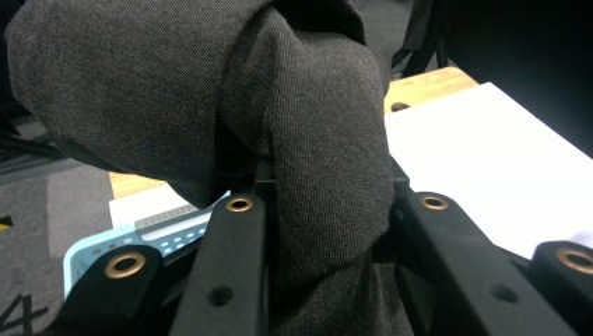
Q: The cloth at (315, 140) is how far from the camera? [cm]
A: 8.0 cm
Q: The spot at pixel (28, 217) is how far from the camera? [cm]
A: 101.4 cm
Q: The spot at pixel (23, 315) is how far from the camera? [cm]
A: 84.6 cm
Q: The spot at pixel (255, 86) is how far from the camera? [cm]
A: 8.7 cm
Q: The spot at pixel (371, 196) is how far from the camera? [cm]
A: 8.1 cm
